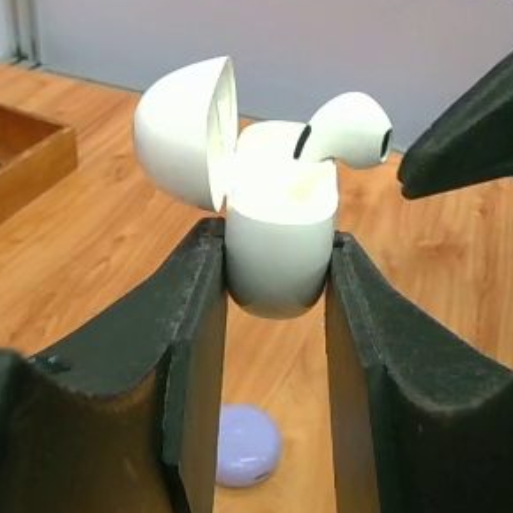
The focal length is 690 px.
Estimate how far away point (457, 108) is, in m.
0.126
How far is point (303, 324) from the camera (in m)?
0.505
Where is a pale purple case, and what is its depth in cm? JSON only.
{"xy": [245, 446], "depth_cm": 38.5}
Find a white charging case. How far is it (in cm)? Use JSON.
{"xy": [278, 237], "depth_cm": 11.8}
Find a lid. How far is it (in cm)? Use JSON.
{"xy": [184, 128], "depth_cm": 11.8}
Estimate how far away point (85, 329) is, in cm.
8.8
